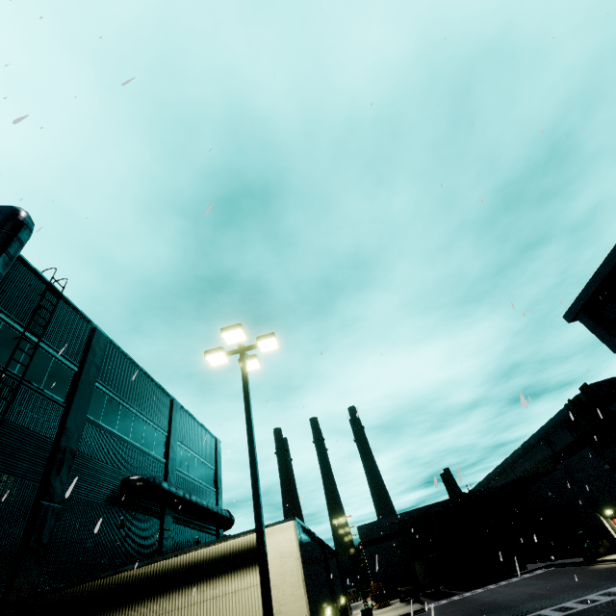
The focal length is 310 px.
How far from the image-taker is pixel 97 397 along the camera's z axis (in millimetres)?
14289

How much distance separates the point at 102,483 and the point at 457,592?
4681 centimetres

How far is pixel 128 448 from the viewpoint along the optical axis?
15.3 metres

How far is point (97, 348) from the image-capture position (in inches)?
578

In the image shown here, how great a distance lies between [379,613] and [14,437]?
4810cm

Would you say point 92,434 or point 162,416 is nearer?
point 92,434

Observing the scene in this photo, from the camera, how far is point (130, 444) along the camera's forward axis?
15.5m

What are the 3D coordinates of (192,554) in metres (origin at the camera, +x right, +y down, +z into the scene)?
(-3.21, 6.89, 8.59)

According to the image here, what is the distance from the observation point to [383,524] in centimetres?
5747

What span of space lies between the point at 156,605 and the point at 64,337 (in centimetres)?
1045

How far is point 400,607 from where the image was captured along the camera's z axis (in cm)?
3769

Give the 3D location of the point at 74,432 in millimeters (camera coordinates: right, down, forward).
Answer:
(-9117, 4869, 12031)

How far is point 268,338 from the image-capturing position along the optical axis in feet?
33.7

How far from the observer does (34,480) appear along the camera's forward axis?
33.3 ft

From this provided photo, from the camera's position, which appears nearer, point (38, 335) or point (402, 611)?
point (38, 335)

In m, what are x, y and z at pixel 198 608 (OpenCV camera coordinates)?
(-2.78, 7.66, 7.84)

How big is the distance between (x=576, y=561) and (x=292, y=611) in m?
39.8

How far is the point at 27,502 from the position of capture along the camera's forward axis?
9.76m

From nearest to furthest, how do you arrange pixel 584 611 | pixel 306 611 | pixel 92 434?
pixel 306 611, pixel 92 434, pixel 584 611

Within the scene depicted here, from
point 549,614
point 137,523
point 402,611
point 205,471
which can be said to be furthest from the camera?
point 402,611

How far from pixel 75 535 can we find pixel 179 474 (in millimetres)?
8609

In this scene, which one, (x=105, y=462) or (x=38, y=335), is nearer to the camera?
(x=38, y=335)

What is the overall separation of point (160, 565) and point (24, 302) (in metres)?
10.3
